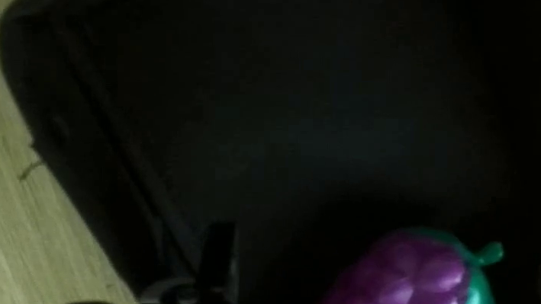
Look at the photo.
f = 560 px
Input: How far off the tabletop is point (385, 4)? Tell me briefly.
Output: Its height is 0 millimetres.
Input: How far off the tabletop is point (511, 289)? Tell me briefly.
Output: It's 29 millimetres up.
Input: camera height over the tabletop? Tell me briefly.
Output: The camera is at 189 millimetres.
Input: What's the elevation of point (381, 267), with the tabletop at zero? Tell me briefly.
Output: It's 35 millimetres up.
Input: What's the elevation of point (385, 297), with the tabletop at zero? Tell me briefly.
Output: It's 42 millimetres up.
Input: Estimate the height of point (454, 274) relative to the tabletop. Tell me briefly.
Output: Its height is 45 millimetres.
